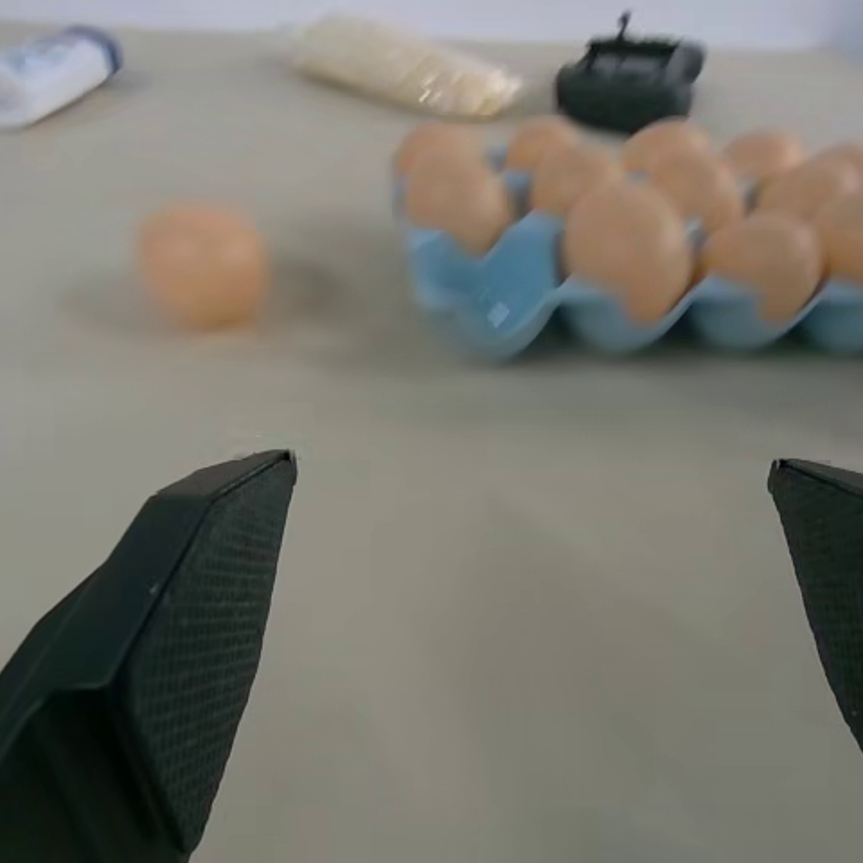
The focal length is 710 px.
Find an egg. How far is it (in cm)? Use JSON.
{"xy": [202, 266], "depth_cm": 21.7}
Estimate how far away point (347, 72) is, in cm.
48.7
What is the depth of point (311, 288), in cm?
27.0
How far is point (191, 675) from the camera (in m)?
0.067
